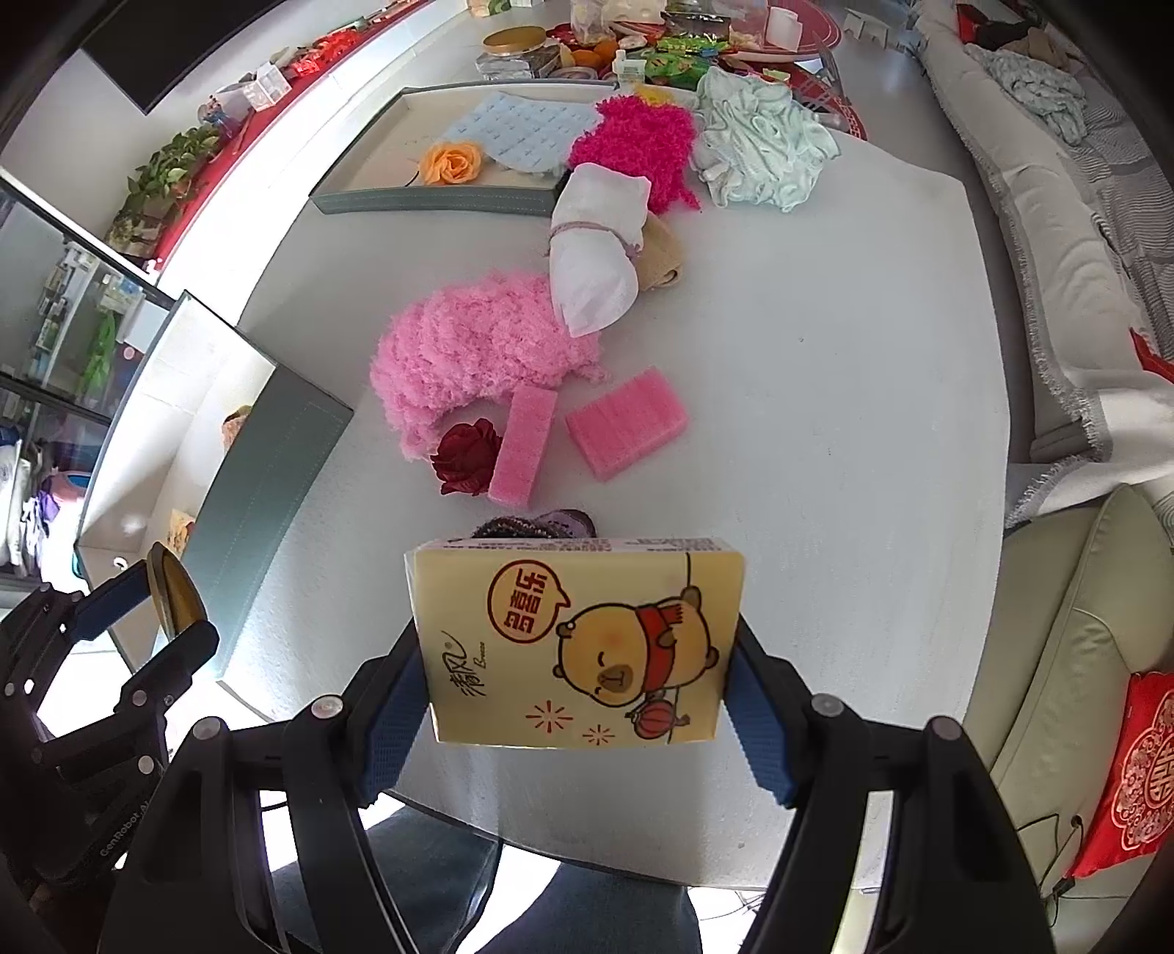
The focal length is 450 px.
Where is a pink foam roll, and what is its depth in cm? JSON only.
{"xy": [642, 415], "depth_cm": 27.4}
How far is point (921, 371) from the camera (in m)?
0.28
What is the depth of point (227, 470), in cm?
22.4
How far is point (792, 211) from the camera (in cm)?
30.8
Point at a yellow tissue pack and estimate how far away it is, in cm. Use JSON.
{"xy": [548, 643], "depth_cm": 9.3}
